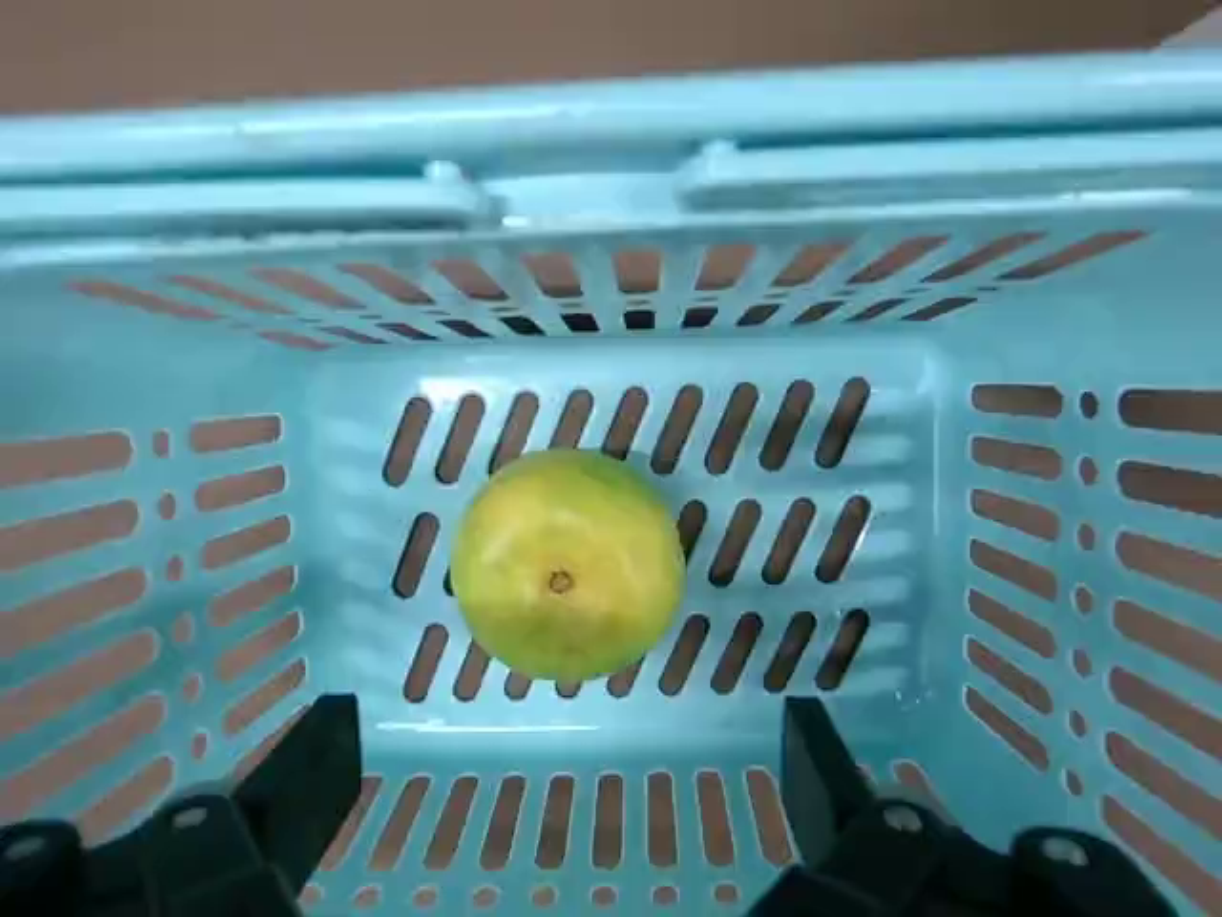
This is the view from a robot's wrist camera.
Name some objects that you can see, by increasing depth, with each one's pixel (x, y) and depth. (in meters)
yellow-green citrus fruit: [566, 564], 0.240 m
light blue plastic basket: [921, 367], 0.289 m

